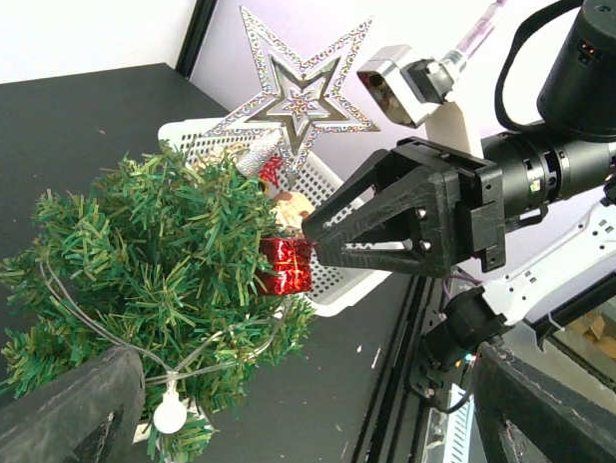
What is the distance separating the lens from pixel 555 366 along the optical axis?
822mm

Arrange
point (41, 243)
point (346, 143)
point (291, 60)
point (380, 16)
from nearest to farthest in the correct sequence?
point (291, 60)
point (41, 243)
point (380, 16)
point (346, 143)

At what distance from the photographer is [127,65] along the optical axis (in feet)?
2.59

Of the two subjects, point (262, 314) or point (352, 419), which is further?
point (352, 419)

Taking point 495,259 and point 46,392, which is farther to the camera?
point 495,259

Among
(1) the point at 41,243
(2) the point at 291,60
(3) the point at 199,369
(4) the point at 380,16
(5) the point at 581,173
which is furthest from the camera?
(4) the point at 380,16

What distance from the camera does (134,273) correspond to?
0.21 meters

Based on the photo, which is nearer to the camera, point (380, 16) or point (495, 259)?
point (495, 259)

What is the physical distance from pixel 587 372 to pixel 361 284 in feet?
2.33

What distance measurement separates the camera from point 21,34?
564 mm

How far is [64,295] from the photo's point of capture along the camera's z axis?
21.6 cm

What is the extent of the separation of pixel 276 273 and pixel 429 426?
441 mm

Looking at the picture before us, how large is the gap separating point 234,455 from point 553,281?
44.2cm

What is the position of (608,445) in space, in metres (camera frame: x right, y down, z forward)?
(0.042, 0.030, 0.054)

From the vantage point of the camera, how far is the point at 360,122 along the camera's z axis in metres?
0.20

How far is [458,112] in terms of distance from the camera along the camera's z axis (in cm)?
21.7

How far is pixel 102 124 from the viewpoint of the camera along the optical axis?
0.64m

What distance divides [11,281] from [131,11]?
0.65 m

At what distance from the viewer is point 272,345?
0.754ft

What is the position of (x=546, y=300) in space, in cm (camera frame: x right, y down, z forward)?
(53.3, 15.4, 86.9)

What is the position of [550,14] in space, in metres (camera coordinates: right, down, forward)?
(0.140, -0.125, 0.224)

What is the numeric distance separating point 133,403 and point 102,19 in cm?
76.6

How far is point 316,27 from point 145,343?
30.01 inches
